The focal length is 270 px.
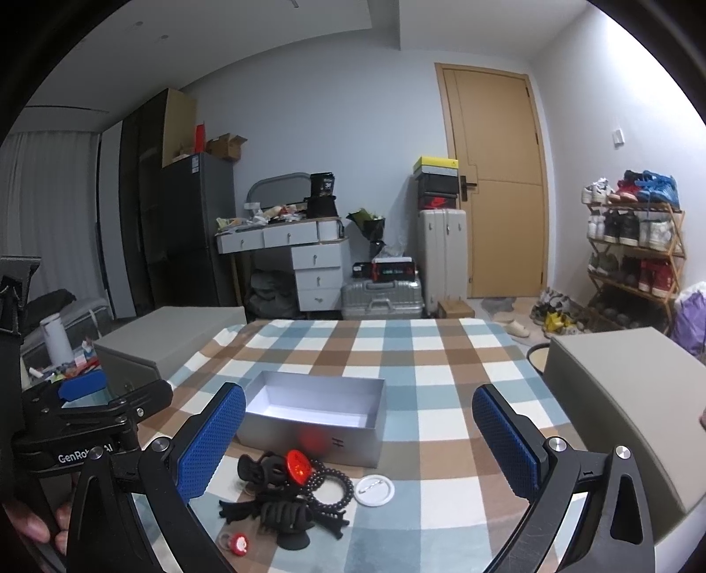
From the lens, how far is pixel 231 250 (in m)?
1.845

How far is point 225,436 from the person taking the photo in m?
0.086

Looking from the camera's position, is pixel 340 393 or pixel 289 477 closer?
pixel 289 477

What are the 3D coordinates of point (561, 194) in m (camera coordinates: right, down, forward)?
(1.713, -0.959, 1.710)

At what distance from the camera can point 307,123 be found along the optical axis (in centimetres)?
190.3

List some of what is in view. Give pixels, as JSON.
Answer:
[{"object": "open grey box", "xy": [318, 419]}]

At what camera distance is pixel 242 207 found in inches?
86.31

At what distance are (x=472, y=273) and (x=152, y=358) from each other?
225.2cm

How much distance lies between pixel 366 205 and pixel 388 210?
0.182 metres

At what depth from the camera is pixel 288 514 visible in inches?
6.87

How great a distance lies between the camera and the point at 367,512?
0.695ft

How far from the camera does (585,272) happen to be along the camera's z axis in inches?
60.17

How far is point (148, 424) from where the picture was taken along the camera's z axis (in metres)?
0.314

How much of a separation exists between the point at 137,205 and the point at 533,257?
12.274 ft

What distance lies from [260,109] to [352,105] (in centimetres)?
85.4

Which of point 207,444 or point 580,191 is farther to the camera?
point 580,191

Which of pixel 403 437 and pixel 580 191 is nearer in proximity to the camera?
pixel 403 437

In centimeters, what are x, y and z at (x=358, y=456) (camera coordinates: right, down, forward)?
(-0.2, 16.4, 26.6)
